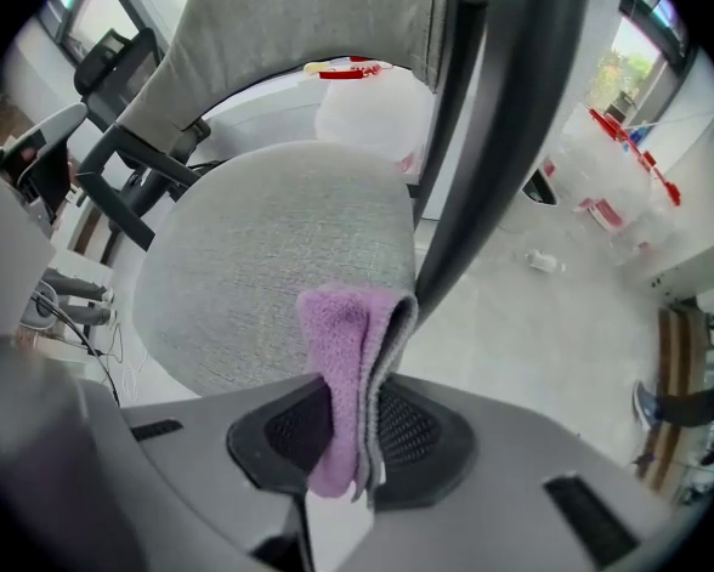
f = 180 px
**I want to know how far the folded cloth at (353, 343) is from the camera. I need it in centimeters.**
9.3 centimeters

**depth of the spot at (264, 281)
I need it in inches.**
6.0 inches

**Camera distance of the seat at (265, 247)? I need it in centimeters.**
16.5 centimeters

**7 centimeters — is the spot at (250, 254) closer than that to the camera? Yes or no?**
no

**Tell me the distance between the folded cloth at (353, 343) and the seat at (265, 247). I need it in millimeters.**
133 millimeters

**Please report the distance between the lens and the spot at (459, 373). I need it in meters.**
0.496 meters

